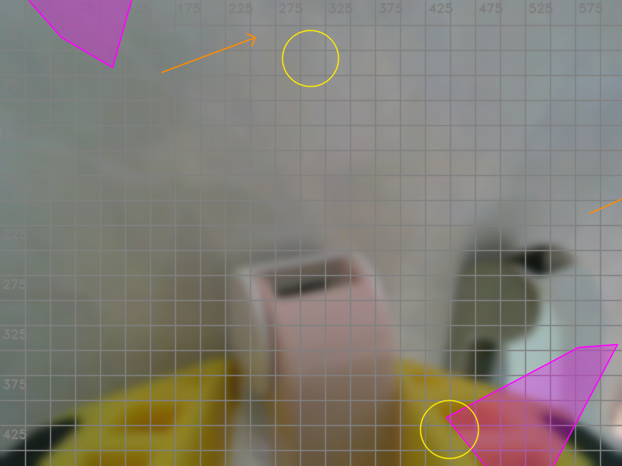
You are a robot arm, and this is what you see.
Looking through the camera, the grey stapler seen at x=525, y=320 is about 10.5 cm away.
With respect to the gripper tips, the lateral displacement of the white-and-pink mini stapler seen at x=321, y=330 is 0.2 cm to the right.
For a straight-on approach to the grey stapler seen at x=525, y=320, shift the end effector 6.0 cm to the right and 0.5 cm up.
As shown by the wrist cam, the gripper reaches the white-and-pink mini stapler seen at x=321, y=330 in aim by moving up.
